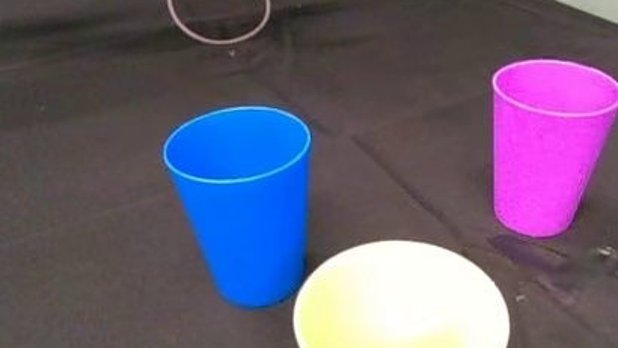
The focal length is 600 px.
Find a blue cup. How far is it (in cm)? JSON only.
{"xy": [237, 161], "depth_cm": 29.6}
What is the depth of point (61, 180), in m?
0.38
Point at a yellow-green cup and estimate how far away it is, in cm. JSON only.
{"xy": [401, 324], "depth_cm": 20.7}
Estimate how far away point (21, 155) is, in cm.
41.0
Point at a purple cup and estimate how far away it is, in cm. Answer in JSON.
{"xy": [535, 91], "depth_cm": 33.0}
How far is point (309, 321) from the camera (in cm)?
17.9
